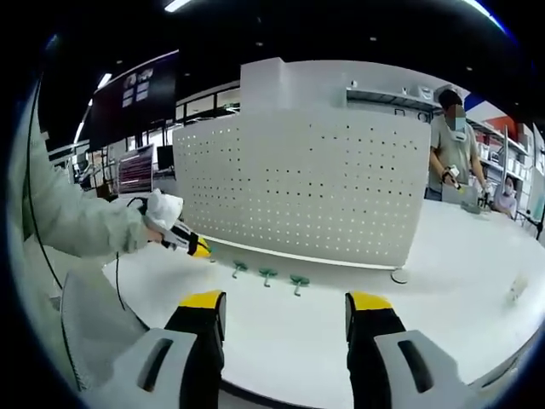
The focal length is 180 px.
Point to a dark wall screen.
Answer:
(140, 89)

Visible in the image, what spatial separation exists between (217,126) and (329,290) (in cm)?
48.0

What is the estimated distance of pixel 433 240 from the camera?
0.493m

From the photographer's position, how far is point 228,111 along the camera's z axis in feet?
11.348

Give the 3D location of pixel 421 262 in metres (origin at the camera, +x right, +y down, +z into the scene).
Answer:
(0.406, 0.154, 0.400)

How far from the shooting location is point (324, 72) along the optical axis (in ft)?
7.260

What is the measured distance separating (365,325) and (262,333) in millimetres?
258

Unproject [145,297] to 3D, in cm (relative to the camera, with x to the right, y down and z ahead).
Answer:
(-32.1, 20.5, 29.1)

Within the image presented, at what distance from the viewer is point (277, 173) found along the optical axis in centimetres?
40.7

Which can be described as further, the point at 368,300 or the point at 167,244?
the point at 167,244

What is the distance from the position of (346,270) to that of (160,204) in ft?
1.427

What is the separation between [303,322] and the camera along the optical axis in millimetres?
280

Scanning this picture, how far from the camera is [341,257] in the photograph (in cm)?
43.2

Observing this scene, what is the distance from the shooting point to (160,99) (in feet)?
1.626

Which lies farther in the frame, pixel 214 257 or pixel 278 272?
pixel 214 257

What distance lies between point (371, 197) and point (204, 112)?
179.18 inches

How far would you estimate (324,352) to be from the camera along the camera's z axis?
0.710 ft

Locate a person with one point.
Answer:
(451,145)

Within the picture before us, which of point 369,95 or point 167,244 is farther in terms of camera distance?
point 369,95
